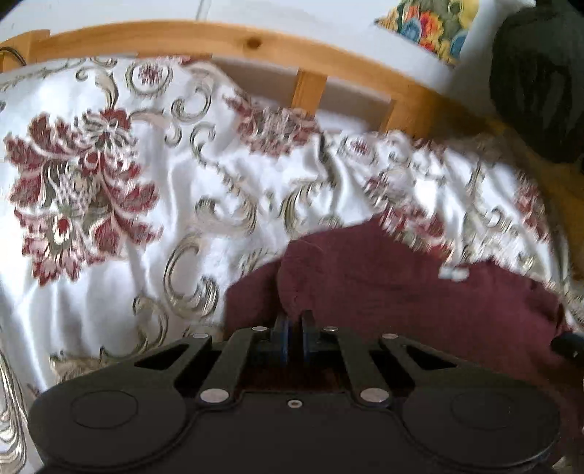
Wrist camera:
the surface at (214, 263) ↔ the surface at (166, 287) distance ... 4.1 centimetres
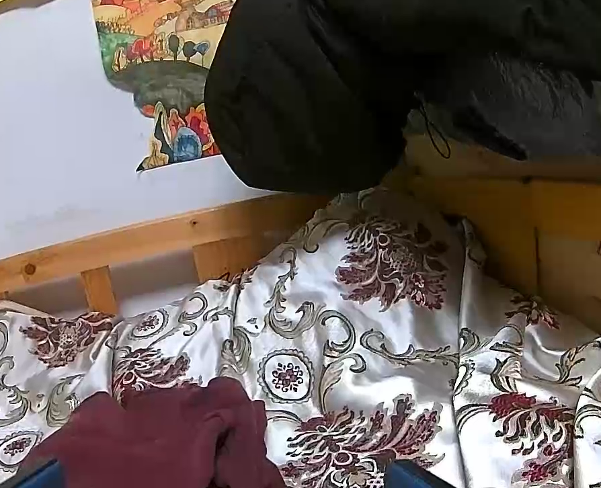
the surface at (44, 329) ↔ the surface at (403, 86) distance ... 63.6 centimetres
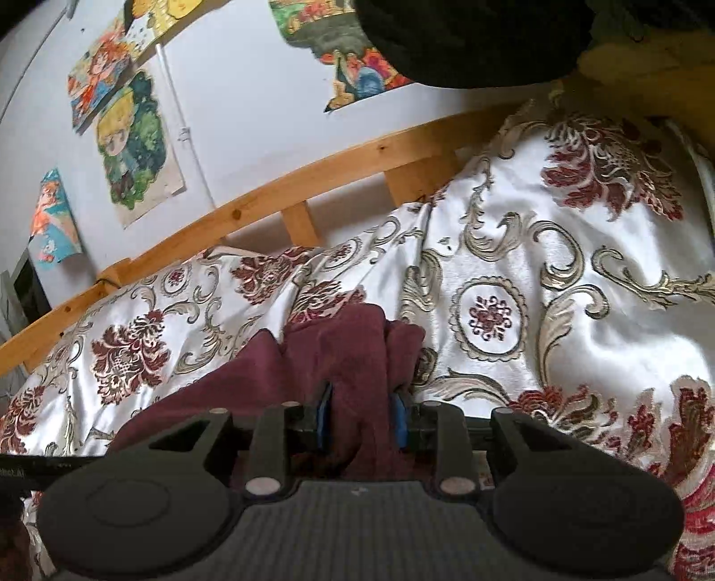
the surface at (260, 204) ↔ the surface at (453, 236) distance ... 36.7 centimetres
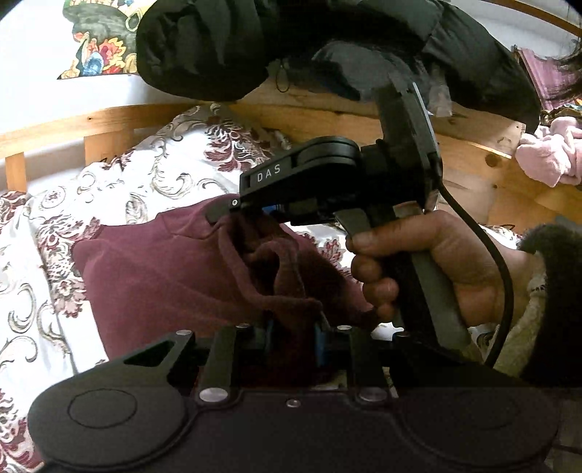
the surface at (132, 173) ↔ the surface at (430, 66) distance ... 50.1 centimetres
